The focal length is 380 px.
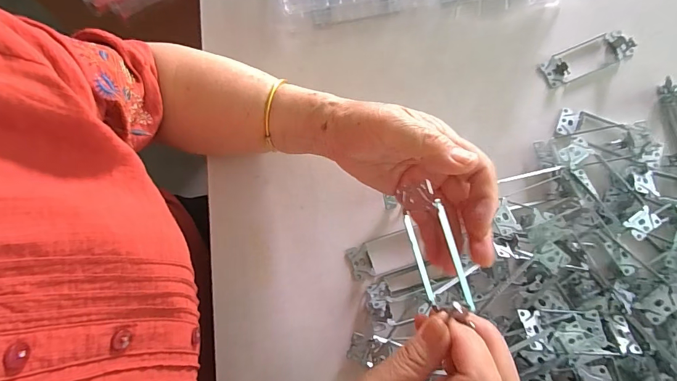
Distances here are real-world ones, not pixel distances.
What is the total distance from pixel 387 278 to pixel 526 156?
0.194m

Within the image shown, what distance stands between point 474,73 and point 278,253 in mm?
292

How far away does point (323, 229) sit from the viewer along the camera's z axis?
15.35 inches

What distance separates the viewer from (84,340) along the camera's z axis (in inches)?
8.86

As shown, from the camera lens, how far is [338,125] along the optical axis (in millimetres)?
293

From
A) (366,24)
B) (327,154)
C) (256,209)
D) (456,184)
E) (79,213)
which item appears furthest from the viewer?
(366,24)

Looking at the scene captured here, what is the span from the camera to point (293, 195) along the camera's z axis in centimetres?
39.8

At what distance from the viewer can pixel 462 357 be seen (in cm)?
21.8

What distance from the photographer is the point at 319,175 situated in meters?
0.400

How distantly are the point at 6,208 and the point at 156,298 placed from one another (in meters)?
0.104

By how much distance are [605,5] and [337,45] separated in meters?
0.316

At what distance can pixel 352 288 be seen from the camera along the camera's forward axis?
1.228 ft

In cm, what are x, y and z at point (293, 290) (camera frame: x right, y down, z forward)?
(-4.5, 10.0, 37.6)

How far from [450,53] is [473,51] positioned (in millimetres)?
27

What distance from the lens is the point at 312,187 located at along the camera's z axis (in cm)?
39.9

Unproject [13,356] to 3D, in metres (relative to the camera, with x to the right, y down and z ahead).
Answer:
(-0.166, 0.085, 0.192)

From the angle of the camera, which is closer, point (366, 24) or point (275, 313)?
point (275, 313)

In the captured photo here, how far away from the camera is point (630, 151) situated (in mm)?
373

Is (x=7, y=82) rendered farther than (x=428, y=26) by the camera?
No

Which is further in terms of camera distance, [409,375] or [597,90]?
[597,90]

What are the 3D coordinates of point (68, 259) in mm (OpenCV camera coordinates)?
(-161, 41, 224)

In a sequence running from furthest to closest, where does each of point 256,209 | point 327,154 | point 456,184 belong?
point 256,209
point 327,154
point 456,184

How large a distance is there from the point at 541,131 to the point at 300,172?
26.3 cm
